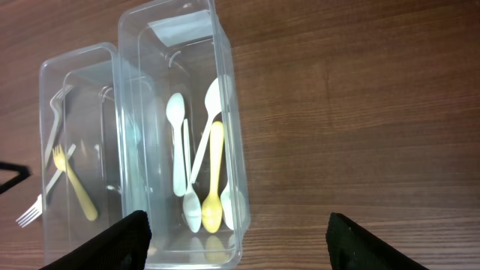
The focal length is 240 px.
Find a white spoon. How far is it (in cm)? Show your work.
Pixel: (175, 106)
Edge pixels: (175, 94), (177, 196)
Apparent span = sqrt((177 - 175)^2 + (196 - 94)^2) = 102 px
Real span: about 15.7 cm
Depth = focal length * real span / apparent span = 240 * 15.7 / 102 = 36.9 cm
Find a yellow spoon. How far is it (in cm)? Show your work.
Pixel: (212, 205)
Edge pixels: (211, 232), (213, 123)
Apparent span = sqrt((213 - 211)^2 + (232 - 123)^2) = 109 px
Real span: about 15.7 cm
Depth = focal length * real span / apparent span = 240 * 15.7 / 109 = 34.6 cm
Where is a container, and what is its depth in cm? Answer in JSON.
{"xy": [172, 57], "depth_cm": 39.7}
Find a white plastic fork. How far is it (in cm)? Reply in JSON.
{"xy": [32, 213], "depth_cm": 44.3}
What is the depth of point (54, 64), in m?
0.34
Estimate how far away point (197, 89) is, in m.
0.38
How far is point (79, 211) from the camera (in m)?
0.42
